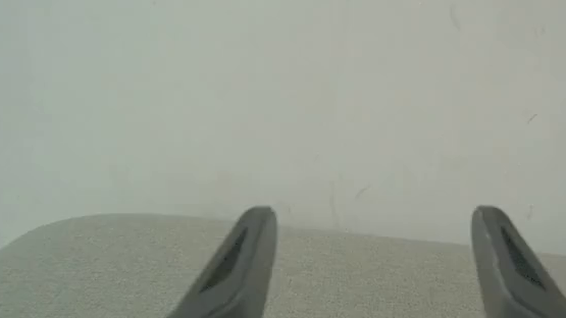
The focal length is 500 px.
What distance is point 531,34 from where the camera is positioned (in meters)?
0.532

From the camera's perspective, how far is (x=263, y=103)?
24.97 inches

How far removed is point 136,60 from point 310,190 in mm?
262

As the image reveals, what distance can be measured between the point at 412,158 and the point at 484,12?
0.199m

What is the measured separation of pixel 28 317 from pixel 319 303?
204mm

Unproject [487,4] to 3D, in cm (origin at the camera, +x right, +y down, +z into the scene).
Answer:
(22.7, -17.5, 53.1)

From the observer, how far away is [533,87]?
555mm

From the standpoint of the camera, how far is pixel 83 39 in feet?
2.115

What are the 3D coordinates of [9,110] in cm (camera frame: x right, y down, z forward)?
(-33.5, -6.1, 70.5)

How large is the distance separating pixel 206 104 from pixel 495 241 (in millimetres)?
587

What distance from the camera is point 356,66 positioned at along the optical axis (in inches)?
23.28

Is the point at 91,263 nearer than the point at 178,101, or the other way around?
the point at 91,263

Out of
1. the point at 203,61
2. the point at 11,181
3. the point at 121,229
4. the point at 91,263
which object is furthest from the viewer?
the point at 11,181

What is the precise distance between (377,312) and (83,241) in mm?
293

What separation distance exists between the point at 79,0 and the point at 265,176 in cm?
29.5

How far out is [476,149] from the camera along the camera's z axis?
0.600 metres

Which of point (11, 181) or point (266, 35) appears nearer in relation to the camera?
point (266, 35)

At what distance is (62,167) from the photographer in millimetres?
727

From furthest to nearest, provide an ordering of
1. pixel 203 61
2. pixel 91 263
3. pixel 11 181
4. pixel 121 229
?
pixel 11 181
pixel 203 61
pixel 121 229
pixel 91 263

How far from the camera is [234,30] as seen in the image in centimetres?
60.3

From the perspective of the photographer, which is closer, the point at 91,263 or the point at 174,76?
the point at 91,263

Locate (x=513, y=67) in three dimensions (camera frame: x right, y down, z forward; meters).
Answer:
(0.268, -0.108, 0.551)

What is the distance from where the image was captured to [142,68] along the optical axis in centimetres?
64.6
